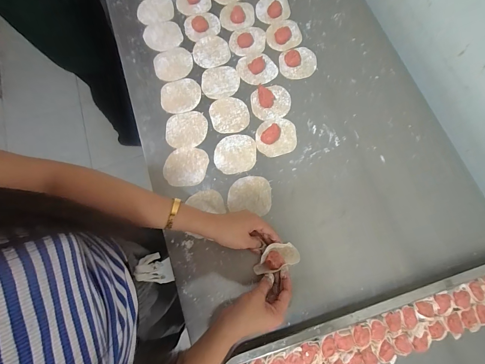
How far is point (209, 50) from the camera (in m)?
0.625
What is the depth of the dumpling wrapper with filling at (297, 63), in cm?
61.2
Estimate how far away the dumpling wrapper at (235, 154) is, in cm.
54.8
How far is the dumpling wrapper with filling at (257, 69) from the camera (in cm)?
60.8
